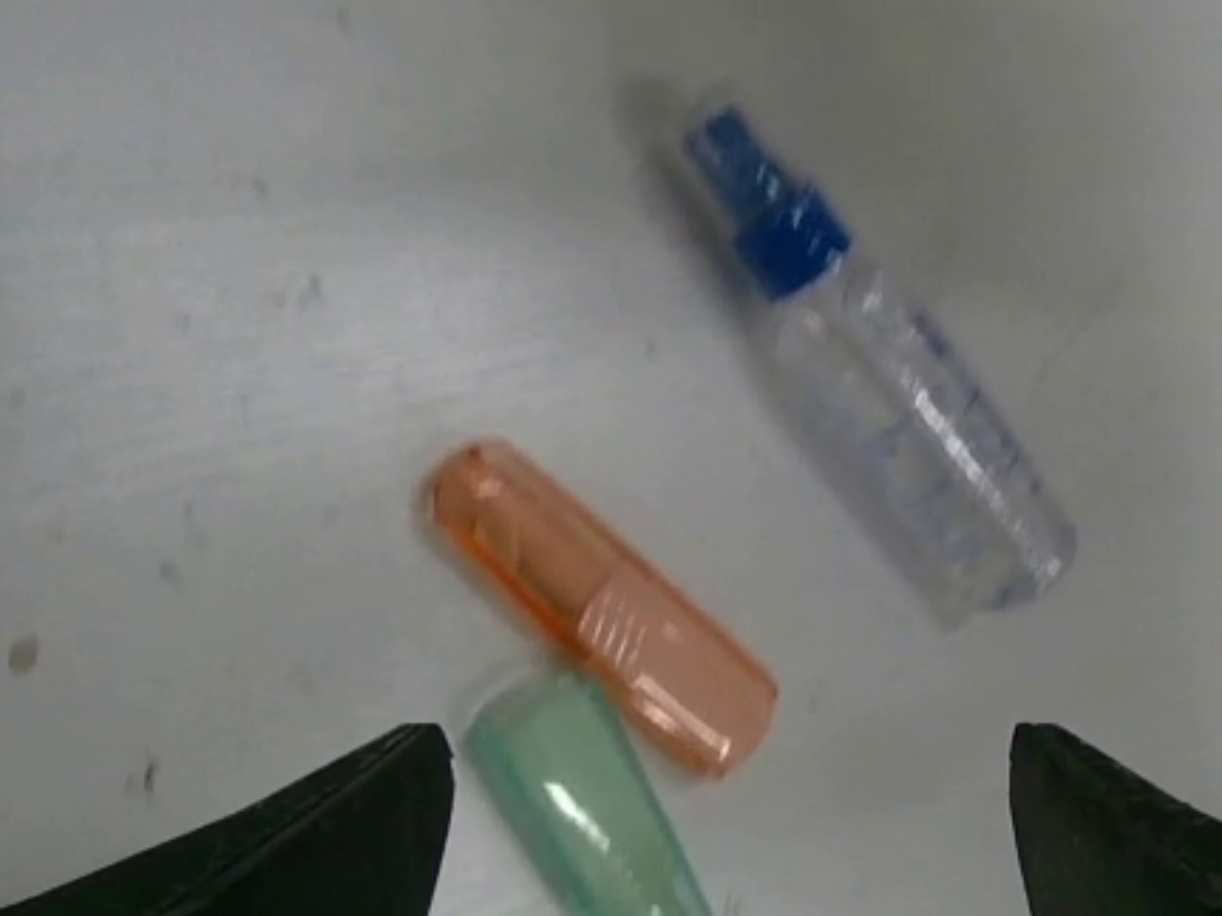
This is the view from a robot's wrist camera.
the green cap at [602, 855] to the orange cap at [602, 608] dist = 0.048 m.
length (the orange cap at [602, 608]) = 0.085 m.
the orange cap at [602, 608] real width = 0.025 m.
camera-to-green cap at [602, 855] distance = 0.216 m.
